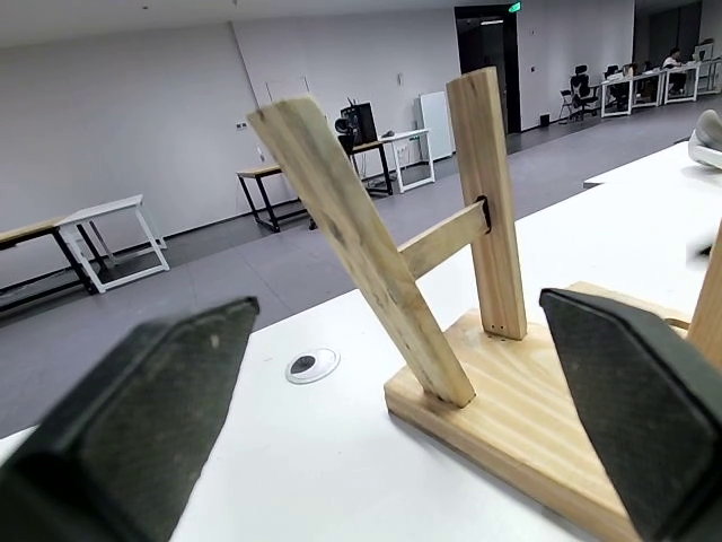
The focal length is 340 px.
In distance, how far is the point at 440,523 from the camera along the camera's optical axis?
0.210m

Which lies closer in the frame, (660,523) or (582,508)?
(660,523)

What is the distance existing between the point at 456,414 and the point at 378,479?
73 mm

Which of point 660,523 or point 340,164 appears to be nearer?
point 660,523

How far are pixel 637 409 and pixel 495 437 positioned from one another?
0.175 meters

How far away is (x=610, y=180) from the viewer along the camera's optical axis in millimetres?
737

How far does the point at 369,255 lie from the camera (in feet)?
0.615

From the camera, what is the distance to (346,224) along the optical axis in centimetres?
18.2

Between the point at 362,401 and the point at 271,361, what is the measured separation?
0.134 metres

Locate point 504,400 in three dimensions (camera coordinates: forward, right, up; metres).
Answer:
(0.243, 0.094, -0.079)

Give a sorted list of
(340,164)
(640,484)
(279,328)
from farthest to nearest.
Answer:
1. (279,328)
2. (340,164)
3. (640,484)

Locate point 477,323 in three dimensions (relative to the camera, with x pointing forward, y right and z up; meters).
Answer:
(0.328, 0.101, -0.033)

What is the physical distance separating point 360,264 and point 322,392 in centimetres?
18.5

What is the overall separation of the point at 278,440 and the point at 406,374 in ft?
0.411

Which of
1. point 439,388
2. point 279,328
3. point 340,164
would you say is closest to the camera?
point 340,164

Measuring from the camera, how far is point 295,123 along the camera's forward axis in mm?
161

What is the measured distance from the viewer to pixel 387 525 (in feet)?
0.701

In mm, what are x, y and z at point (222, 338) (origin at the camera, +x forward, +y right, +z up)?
(77, -34, -11)

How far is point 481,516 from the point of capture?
8.25 inches

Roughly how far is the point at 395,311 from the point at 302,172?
0.307 feet

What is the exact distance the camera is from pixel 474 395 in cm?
25.0

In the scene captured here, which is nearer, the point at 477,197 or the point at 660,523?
the point at 660,523

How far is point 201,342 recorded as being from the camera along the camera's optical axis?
6.9 centimetres
